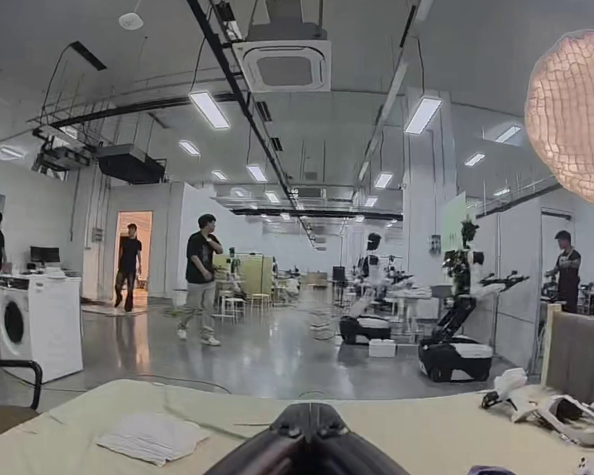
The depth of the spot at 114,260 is 699 cm.
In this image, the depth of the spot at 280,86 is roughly 373 cm.
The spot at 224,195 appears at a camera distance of 839 cm.
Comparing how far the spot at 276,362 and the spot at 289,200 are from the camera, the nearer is the spot at 276,362.
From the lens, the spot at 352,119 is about 775 cm away.
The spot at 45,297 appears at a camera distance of 196 cm.
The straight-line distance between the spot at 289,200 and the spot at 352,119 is 267 cm.
